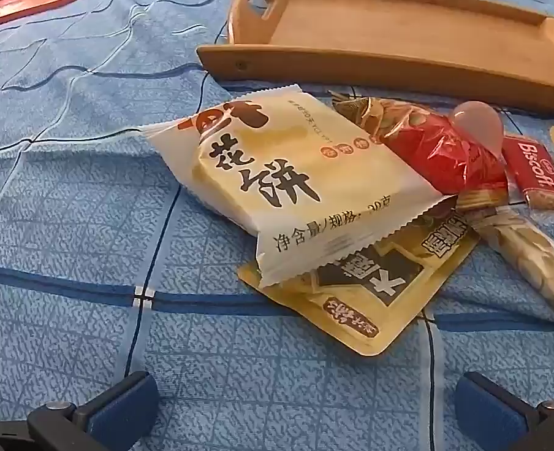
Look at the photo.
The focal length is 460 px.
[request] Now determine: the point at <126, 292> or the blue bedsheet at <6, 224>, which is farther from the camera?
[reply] The blue bedsheet at <6, 224>
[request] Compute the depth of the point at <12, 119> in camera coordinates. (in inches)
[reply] 11.6in
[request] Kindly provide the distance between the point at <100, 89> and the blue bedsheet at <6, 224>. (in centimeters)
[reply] 13.2cm
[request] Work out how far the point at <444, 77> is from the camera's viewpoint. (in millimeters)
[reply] 293mm
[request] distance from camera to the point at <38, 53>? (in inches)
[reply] 15.6in
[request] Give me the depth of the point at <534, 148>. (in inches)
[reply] 9.4in
